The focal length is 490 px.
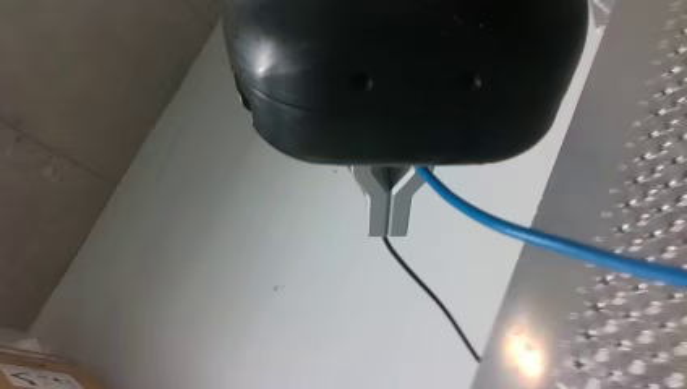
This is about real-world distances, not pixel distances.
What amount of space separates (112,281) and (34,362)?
1.559 feet

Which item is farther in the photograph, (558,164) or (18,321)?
(18,321)

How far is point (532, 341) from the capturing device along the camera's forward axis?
0.34 metres

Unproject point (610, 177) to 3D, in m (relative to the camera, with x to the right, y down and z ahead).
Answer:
(0.194, -0.024, 0.368)

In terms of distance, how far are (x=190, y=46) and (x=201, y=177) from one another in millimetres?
800

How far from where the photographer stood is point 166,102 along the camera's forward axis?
7.574 feet

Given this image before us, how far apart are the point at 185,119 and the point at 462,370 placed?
1.67 meters

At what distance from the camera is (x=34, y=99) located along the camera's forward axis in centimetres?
189.0

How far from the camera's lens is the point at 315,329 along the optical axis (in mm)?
1277

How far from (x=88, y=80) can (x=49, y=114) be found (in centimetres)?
20.6

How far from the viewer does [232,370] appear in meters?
1.36

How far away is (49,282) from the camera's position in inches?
81.50

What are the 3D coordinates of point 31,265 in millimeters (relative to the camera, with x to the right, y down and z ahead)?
(-1288, 223, 2003)

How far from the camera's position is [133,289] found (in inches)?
70.60

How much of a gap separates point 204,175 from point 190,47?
80.1cm

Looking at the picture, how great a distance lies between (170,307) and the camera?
5.355ft

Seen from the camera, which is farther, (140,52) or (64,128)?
(140,52)

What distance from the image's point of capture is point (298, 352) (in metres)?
1.27

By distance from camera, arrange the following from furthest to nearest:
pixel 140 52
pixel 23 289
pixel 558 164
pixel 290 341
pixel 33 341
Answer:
1. pixel 140 52
2. pixel 23 289
3. pixel 33 341
4. pixel 290 341
5. pixel 558 164

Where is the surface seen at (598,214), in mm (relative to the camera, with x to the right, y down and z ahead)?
(182, 4, 360)

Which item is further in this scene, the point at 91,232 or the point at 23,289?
the point at 91,232

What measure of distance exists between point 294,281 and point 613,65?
1.10m

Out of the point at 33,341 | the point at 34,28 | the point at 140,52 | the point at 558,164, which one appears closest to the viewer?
the point at 558,164
